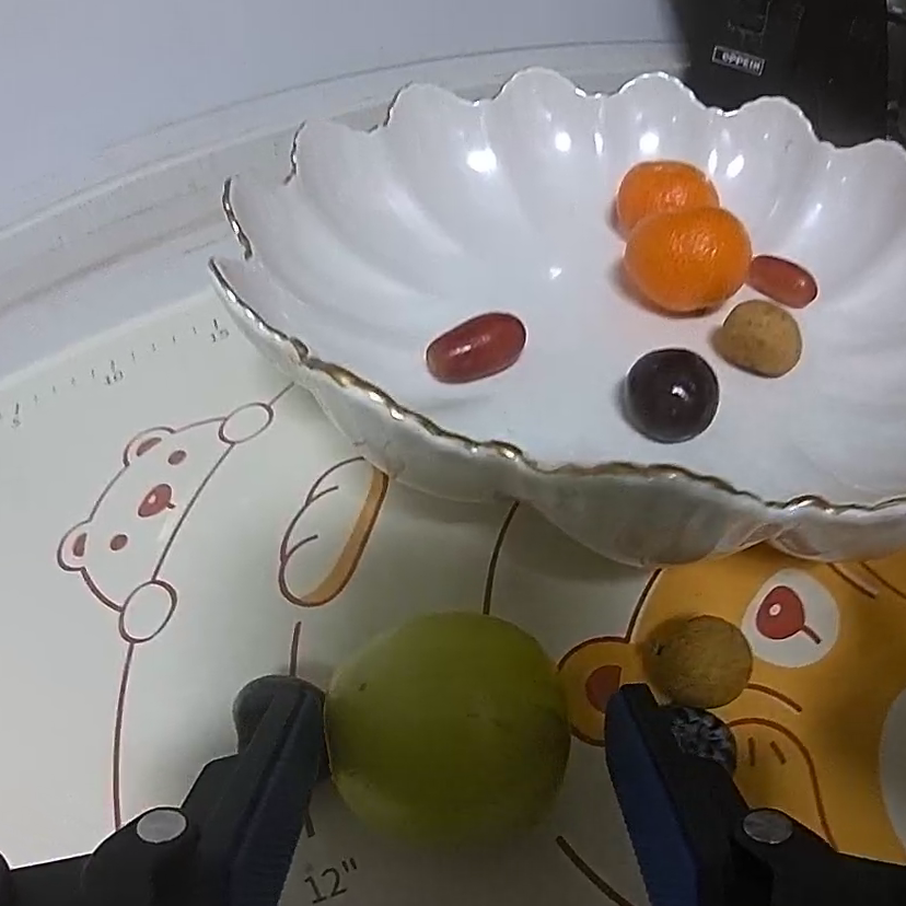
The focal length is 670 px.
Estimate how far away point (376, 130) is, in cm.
25.3
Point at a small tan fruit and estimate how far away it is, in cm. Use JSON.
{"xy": [758, 338], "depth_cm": 20.0}
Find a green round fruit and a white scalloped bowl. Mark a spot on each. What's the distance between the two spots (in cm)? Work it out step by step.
Green round fruit: at (449, 713), depth: about 11.2 cm
White scalloped bowl: at (455, 210), depth: about 27.4 cm
Offset in the image plane: about 17.1 cm
Depth offset = 27.4 - 11.2 = 16.2 cm
Distance = sqrt(offset in the image plane^2 + depth offset^2) = sqrt(17.1^2 + 16.2^2) = 23.6 cm
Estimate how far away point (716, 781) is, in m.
0.087
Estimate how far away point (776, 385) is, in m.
0.214
